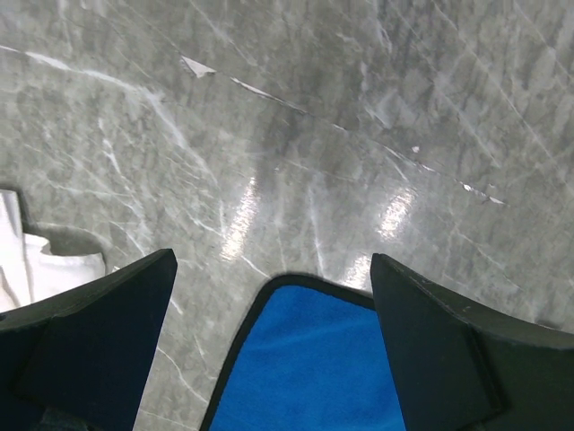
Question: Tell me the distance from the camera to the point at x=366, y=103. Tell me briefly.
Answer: Somewhere near 9.4 inches.

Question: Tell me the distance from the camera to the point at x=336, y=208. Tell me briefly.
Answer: Depth: 10.3 inches.

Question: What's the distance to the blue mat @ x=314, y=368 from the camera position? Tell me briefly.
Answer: The depth is 11.8 inches.

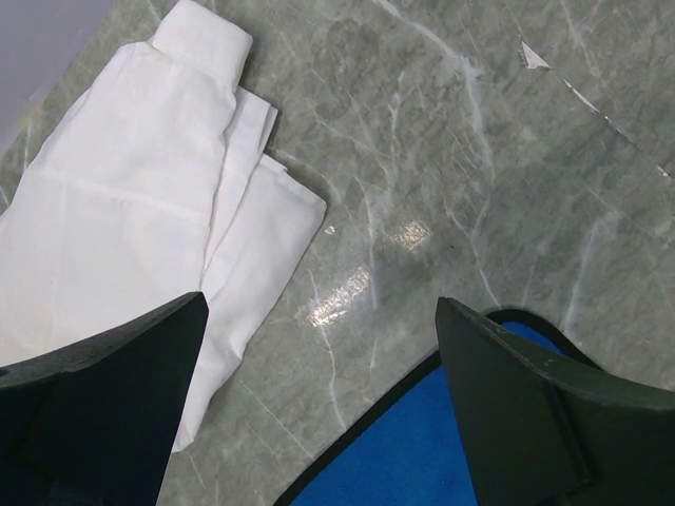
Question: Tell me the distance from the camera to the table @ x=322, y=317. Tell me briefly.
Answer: Somewhere near 12.3 inches.

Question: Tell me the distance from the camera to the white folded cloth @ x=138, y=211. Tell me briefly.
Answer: Depth: 12.7 inches.

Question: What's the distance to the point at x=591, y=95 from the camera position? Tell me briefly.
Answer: The depth is 10.2 inches.

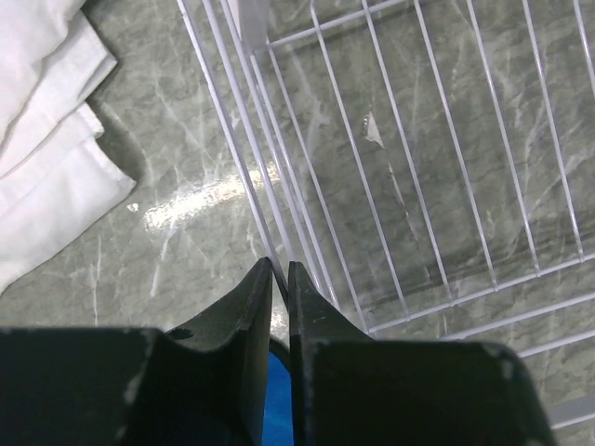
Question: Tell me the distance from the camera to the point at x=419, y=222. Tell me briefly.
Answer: Somewhere near 10.0 inches.

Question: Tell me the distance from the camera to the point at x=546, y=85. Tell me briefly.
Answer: Depth: 9.4 inches.

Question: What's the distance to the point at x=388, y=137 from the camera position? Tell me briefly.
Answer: The depth is 9.7 inches.

